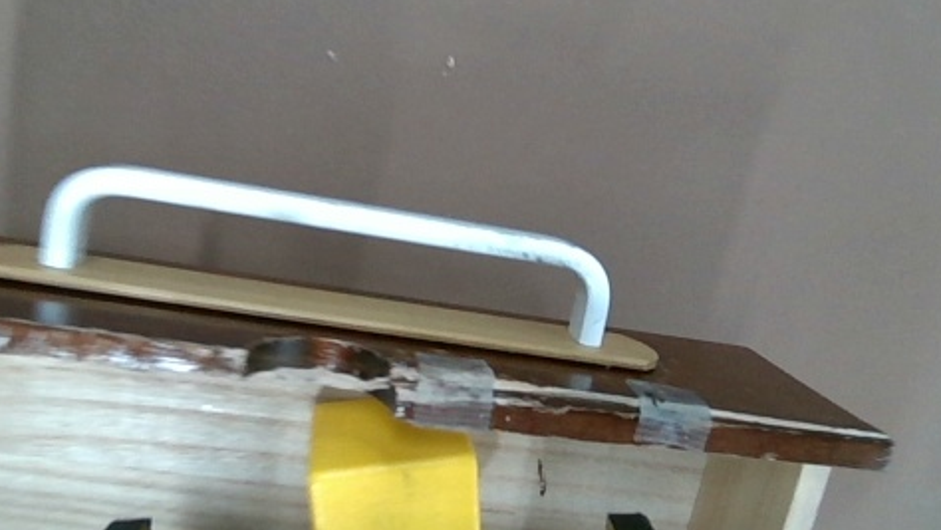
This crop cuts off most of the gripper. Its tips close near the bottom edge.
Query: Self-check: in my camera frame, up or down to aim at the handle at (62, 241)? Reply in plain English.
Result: It has to go up to point at the handle at (62, 241).
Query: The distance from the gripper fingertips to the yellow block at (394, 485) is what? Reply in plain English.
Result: The fingertips are 6 centimeters from the yellow block at (394, 485).
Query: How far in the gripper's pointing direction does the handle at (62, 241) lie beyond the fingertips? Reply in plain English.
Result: Something like 6 centimeters.
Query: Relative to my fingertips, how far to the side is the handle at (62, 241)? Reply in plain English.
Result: Just about 9 centimeters left.
